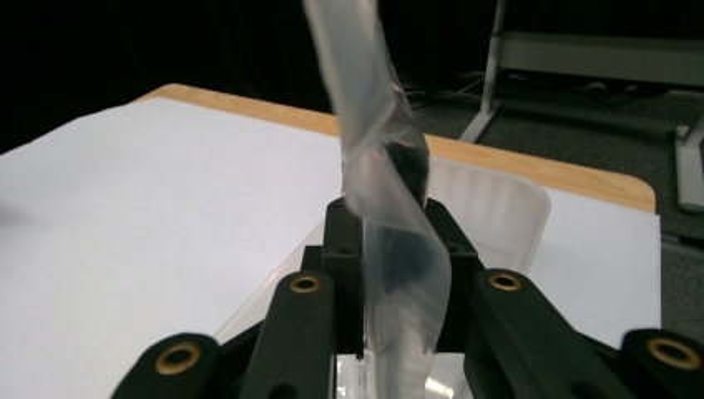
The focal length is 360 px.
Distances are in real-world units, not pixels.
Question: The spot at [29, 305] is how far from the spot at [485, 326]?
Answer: about 39.5 cm

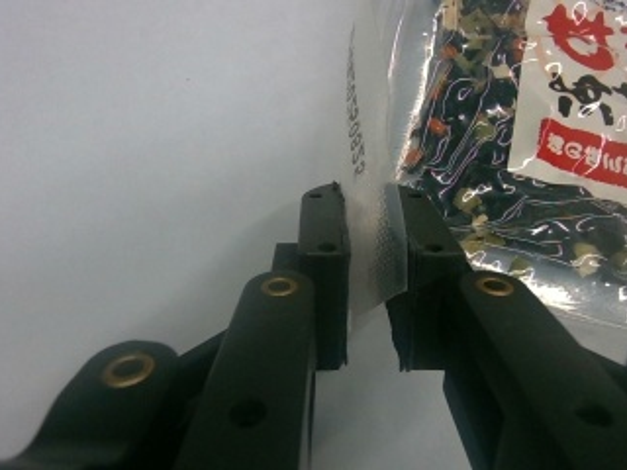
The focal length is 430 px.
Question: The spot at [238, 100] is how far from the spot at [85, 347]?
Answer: about 7.6 cm

